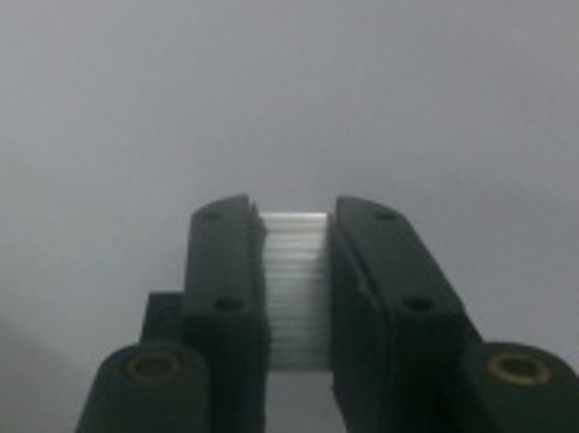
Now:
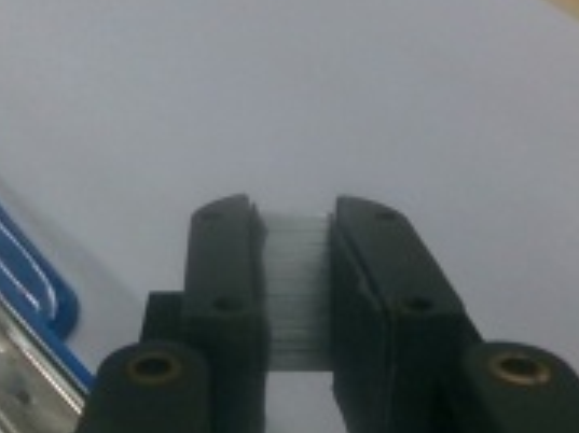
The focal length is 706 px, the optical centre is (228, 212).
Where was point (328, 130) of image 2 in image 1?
out of view
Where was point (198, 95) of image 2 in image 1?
out of view
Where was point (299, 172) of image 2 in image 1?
out of view
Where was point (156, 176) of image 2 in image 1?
out of view
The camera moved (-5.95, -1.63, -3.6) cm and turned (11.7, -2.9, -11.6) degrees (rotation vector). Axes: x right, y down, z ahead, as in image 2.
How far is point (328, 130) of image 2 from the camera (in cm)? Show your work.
In image 1: out of view, so can't triangulate
Depth ≈ 21.0 cm
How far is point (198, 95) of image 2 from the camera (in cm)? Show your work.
In image 1: out of view, so can't triangulate
Depth ≈ 21.7 cm
